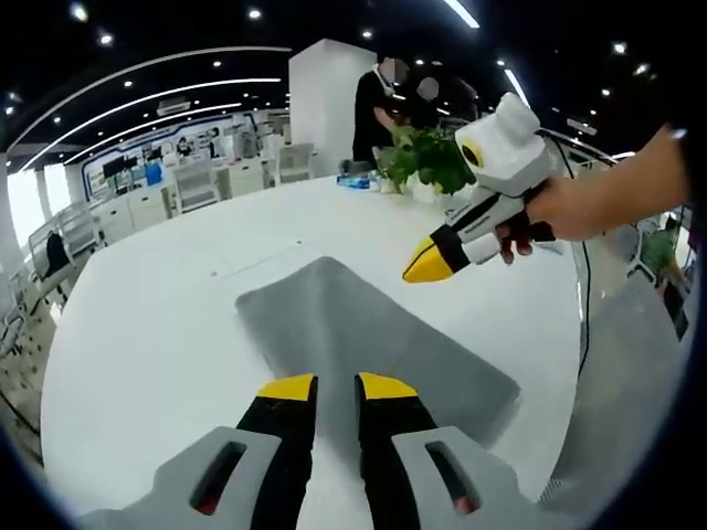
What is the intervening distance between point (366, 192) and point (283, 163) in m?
2.083

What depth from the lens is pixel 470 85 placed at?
1.372 metres

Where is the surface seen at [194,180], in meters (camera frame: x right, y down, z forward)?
(-1.701, -1.001, 2.102)

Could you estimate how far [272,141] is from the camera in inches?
116.43

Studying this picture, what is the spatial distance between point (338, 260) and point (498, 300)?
1.017 ft

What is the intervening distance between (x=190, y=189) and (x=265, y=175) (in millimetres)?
958

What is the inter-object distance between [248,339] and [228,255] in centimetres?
26.5

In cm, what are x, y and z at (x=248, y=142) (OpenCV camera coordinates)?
(-147.7, -190.0, 293.3)

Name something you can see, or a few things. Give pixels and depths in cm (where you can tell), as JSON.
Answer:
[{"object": "black cable", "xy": [588, 298]}, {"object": "grey towel", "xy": [365, 337], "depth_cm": 29.2}, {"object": "white table", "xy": [144, 320]}, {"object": "potted plant", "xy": [425, 166], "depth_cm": 68.1}]

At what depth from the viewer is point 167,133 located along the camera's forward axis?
3.914m

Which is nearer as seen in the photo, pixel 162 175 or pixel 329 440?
pixel 329 440

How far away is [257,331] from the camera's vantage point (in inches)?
11.63

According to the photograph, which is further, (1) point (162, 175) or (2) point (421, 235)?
(1) point (162, 175)

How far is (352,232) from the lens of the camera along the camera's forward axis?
569 millimetres

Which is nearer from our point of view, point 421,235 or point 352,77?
point 421,235

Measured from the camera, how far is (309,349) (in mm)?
274

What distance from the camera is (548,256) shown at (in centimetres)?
47.9

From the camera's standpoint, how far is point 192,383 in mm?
213
